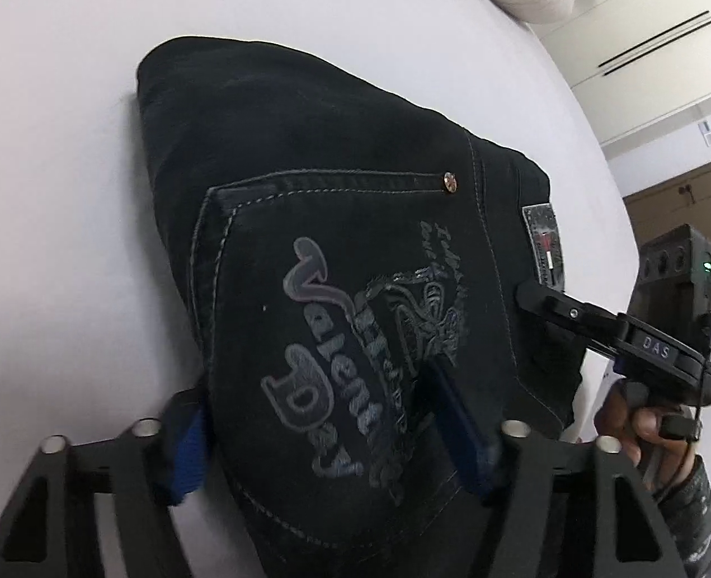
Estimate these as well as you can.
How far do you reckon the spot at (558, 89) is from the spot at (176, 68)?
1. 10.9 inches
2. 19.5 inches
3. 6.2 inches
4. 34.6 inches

4

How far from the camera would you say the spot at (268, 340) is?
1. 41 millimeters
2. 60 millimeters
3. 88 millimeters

3

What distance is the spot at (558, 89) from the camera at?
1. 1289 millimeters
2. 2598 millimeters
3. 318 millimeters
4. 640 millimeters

4

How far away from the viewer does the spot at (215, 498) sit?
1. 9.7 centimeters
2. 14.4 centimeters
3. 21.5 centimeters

1

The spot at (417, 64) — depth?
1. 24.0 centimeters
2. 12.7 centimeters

1

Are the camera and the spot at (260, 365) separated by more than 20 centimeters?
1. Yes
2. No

2

